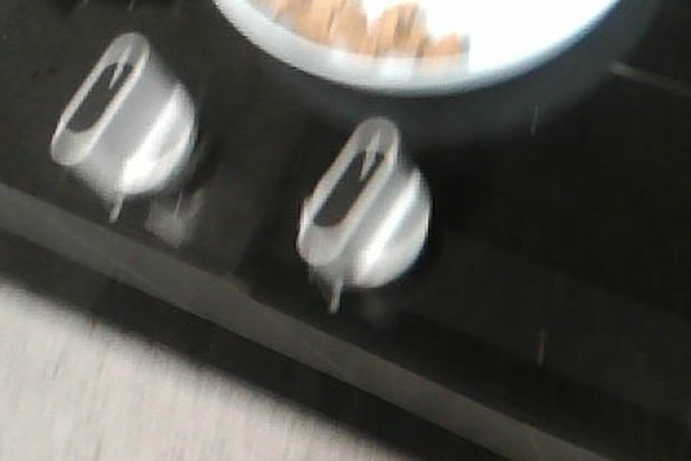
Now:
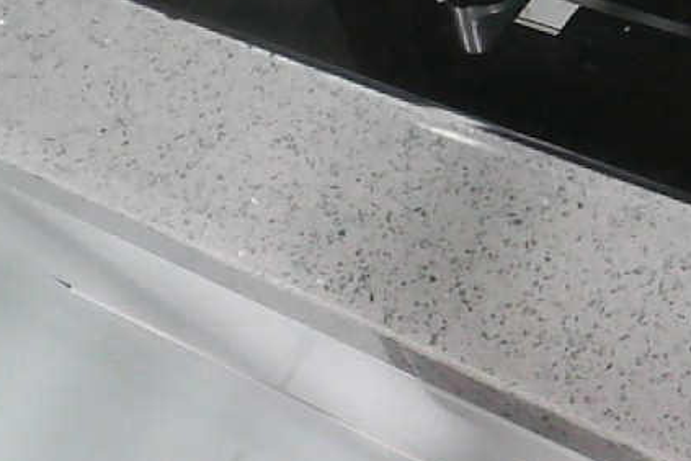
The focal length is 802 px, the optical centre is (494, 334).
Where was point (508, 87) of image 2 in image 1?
[414, 426]
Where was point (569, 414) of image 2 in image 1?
out of view
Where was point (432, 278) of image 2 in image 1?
out of view
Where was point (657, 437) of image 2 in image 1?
out of view
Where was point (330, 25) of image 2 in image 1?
[218, 336]
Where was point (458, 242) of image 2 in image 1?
out of view
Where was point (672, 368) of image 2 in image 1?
out of view
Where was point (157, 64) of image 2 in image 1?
[28, 382]
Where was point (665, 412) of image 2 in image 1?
out of view
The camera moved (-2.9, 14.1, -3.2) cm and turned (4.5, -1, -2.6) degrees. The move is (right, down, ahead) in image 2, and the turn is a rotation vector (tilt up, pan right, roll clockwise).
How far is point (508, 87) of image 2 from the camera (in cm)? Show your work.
Match in image 1: (414, 426)
Lens distortion: small
Without the rotation = (414, 426) rotated by (-4.5, 1, 2.6) degrees = (422, 487)
Disparity in y = 487 - 87 = 400 px
Pixels from centre = 487 - 334 = 153 px
Depth = (focal length · move down - pixels from centre · move ahead) / disparity = (802 · 14.1 - 153 · (-3.2)) / 400 = (11308.2 - (-489.6)) / 400 = 11797.8 / 400 = 29.5 cm
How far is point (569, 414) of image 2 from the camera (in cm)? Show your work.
Match in image 1: out of view, so can't triangulate
Depth by eye ≈ 25.0 cm
